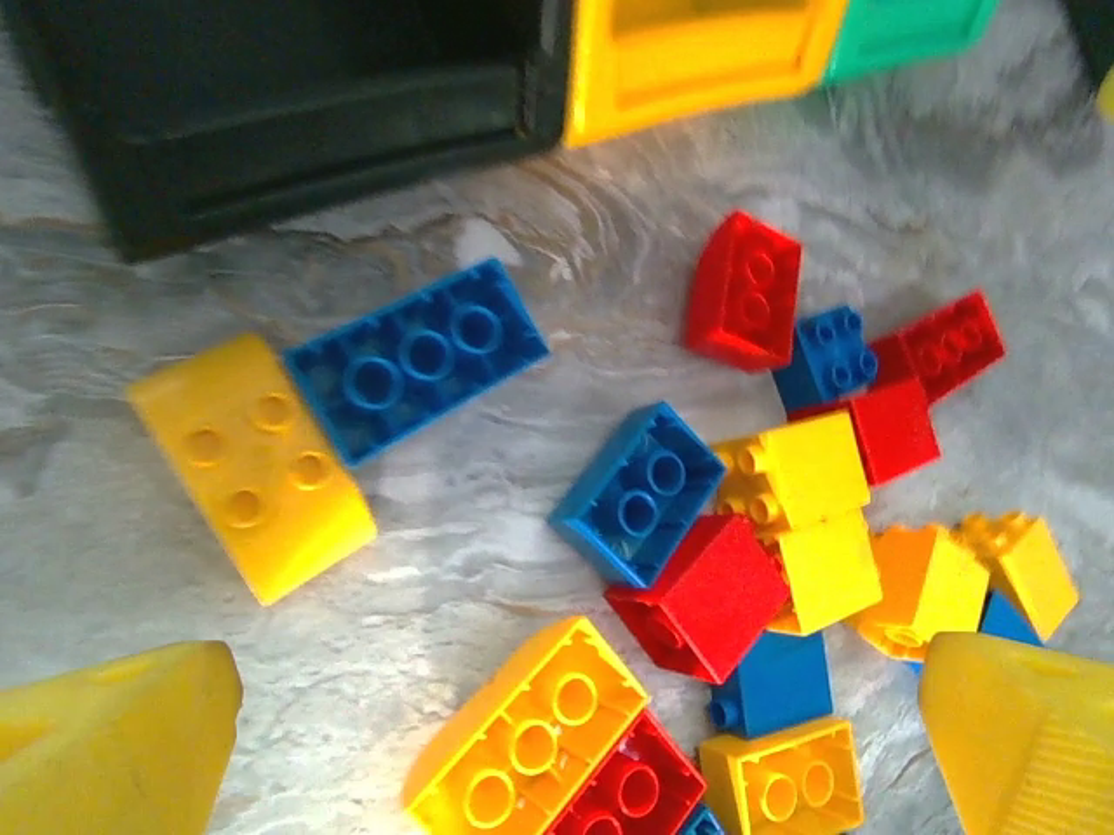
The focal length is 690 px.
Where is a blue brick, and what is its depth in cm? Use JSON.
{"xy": [651, 479], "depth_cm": 21.6}
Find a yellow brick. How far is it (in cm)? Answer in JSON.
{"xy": [230, 425], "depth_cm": 15.7}
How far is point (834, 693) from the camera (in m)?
0.25
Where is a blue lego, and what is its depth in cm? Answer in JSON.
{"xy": [376, 378], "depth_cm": 17.3}
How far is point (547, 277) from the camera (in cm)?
22.5
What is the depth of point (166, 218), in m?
0.14
